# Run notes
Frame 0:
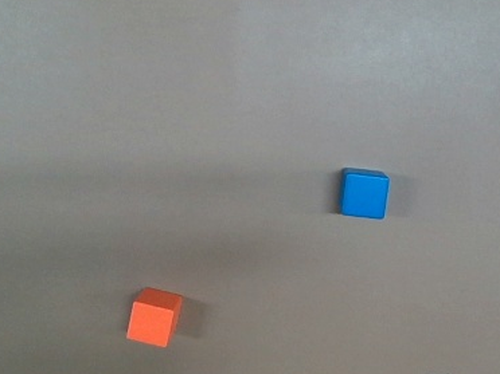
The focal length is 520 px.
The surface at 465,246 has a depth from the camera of 25 in.
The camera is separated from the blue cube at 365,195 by 23 in.
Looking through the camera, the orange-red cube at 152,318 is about 25 in away.
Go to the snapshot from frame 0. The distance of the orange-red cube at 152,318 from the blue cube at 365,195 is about 12 in.
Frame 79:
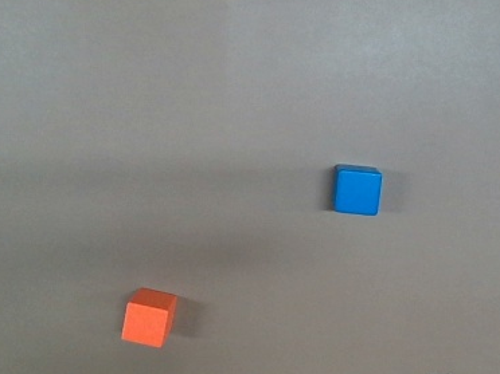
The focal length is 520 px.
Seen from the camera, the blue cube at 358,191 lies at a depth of 23 in.
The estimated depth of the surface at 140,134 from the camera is 25 in.
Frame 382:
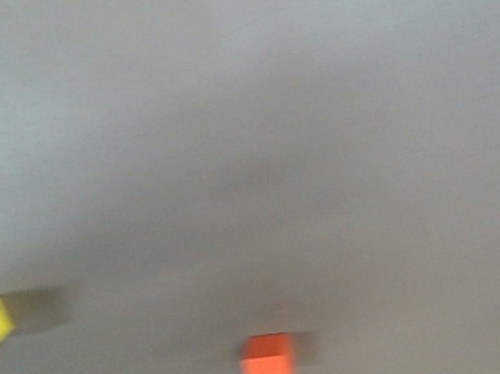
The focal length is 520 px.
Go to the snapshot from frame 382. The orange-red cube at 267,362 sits 24 in from the camera.
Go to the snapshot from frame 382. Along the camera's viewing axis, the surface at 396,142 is 22 in out.
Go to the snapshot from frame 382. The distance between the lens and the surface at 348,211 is 23 in.
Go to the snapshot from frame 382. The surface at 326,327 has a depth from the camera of 25 in.
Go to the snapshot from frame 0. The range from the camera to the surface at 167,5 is 24 in.
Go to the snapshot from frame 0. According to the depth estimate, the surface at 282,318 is 26 in from the camera.
